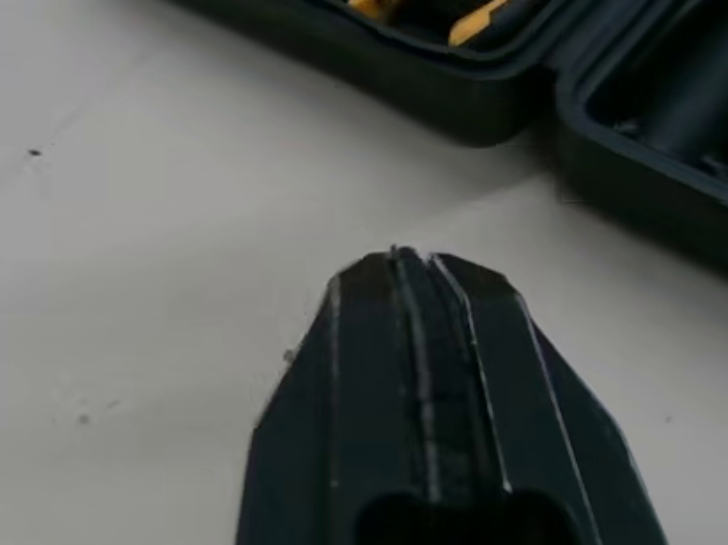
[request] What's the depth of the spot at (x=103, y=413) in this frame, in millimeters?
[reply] 185
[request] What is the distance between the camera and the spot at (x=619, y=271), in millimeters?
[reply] 159
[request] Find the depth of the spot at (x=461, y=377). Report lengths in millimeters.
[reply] 65
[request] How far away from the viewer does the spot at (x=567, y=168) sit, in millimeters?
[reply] 175
